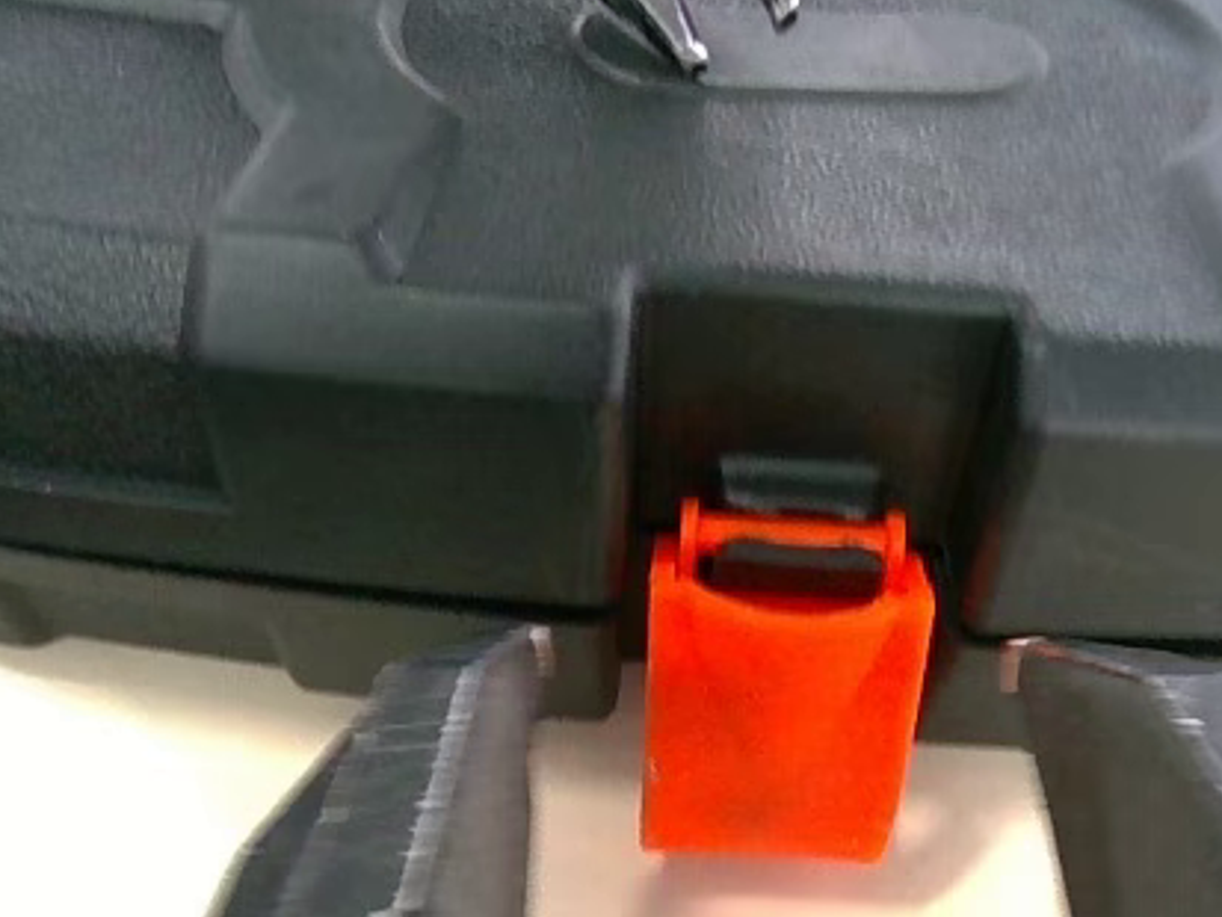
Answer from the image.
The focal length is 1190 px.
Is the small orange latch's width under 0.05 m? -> yes
